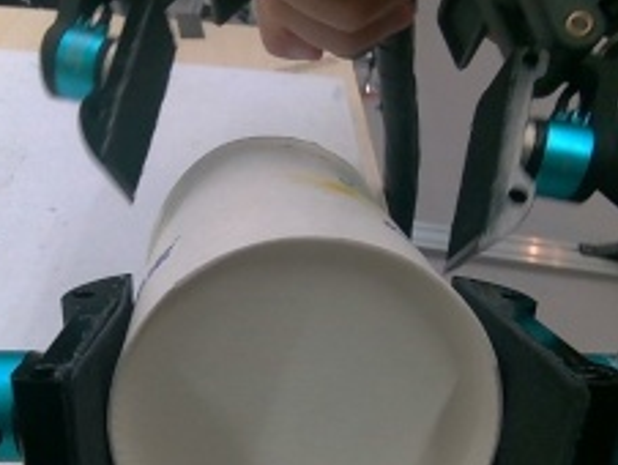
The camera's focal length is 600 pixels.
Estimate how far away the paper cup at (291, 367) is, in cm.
8.1
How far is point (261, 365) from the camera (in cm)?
7.9
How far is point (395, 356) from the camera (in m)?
0.079
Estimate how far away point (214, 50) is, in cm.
45.5
